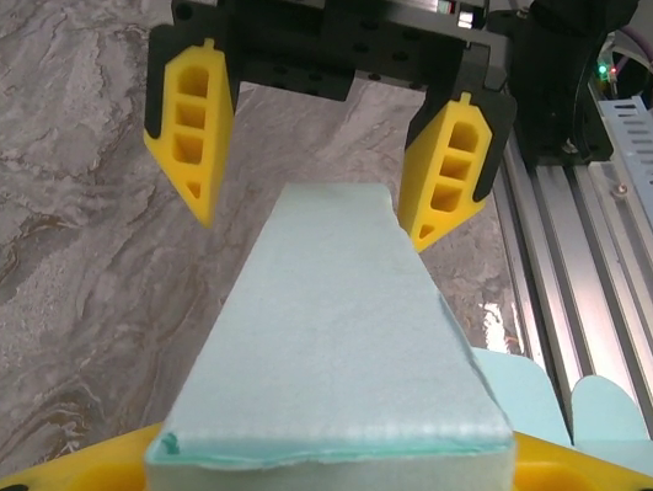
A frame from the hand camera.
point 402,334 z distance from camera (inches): 2.9
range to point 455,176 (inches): 7.4
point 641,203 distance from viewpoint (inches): 14.4
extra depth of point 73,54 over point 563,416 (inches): 8.4
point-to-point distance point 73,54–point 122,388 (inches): 14.4
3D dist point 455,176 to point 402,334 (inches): 5.1
